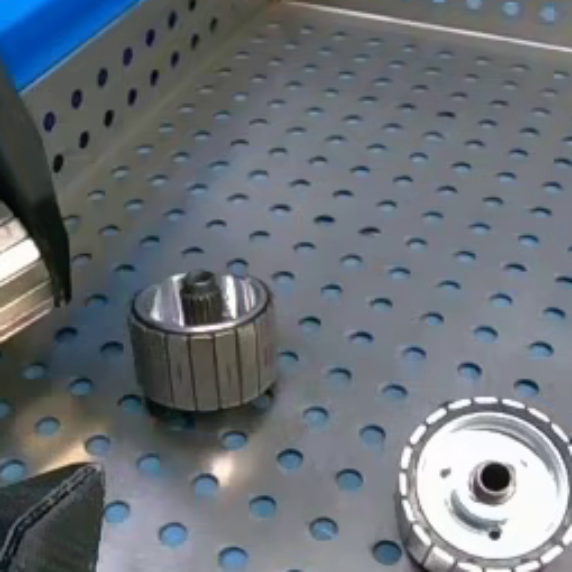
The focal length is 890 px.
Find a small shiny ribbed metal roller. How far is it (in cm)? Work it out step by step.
Location: (205, 328)
Opposite edges: (131, 340), (274, 340)
Span in the image = 274 - 131 = 143 px
Actual span: about 3.5 cm
Depth = focal length * actual span / span in the image = 890 * 3.5 / 143 = 21.8 cm
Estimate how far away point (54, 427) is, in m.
0.23
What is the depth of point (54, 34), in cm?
27.7
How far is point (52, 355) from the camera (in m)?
0.25
